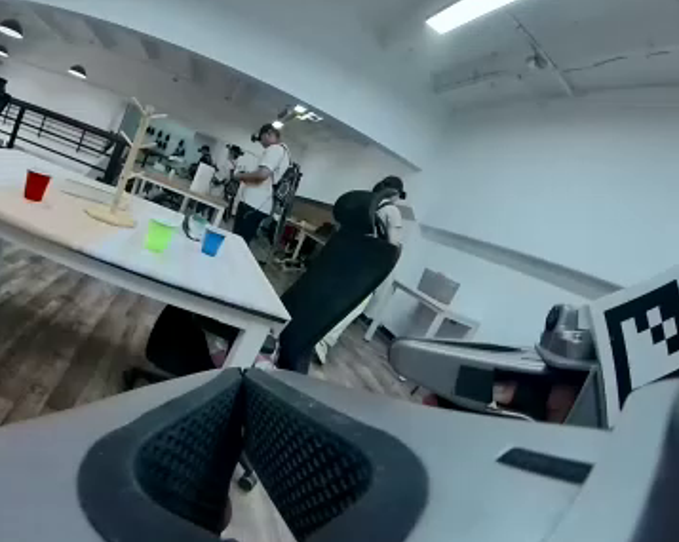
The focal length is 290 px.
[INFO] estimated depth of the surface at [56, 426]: 0.05 m
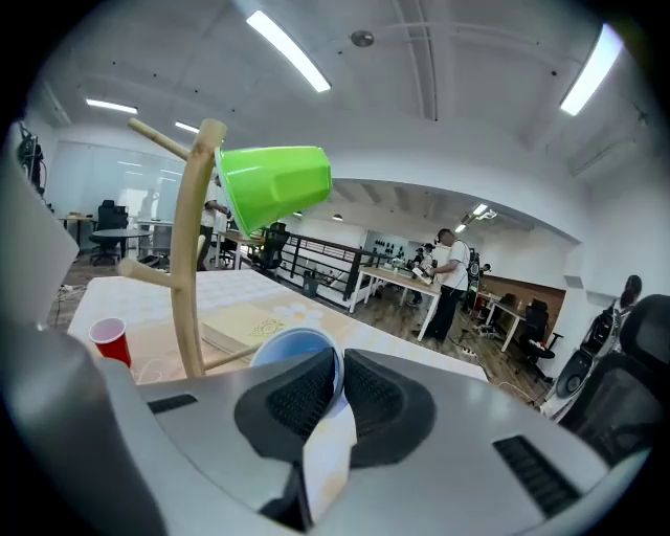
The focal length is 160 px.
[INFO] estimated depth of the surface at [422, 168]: 2.10 m
